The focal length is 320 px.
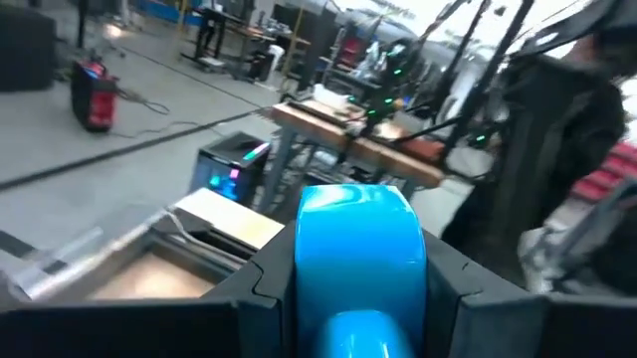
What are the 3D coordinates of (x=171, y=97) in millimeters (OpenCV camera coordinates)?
(-1639, -922, 3532)

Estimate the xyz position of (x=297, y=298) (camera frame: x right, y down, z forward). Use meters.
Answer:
(-0.006, 0.028, 0.078)

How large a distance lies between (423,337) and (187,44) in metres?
6.140

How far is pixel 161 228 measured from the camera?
1.335 ft

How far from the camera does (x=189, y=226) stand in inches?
16.99

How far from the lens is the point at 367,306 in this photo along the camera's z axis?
0.075 m

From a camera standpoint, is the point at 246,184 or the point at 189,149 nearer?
the point at 246,184

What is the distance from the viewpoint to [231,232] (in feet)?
1.539

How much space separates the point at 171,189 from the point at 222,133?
4.060 feet

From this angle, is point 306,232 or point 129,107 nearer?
point 306,232

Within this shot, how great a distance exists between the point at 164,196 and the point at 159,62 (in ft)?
11.200

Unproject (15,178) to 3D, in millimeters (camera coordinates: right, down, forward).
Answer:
(-1593, -16, 1666)

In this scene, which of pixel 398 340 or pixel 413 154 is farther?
pixel 413 154

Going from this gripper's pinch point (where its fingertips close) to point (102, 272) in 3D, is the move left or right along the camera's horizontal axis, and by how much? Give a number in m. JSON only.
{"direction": "left", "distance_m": 0.234}

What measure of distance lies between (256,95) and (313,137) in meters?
3.899

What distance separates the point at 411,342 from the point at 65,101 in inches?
132.76

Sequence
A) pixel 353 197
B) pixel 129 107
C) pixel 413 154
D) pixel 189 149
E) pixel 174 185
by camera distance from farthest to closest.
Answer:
pixel 129 107 > pixel 189 149 > pixel 174 185 > pixel 413 154 > pixel 353 197

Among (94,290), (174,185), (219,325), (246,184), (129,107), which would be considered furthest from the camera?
(129,107)

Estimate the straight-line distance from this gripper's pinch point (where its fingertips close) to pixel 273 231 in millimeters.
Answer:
423

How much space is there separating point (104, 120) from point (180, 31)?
11.743ft

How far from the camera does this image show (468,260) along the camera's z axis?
0.076 meters

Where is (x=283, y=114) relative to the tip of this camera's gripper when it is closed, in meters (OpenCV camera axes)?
(-0.170, -0.305, 1.274)

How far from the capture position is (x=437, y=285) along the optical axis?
71 millimetres

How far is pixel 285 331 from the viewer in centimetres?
6.9

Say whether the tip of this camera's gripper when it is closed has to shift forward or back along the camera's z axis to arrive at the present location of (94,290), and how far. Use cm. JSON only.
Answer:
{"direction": "forward", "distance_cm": 20.9}

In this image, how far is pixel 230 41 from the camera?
206.59 inches

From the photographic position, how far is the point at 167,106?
3268 mm
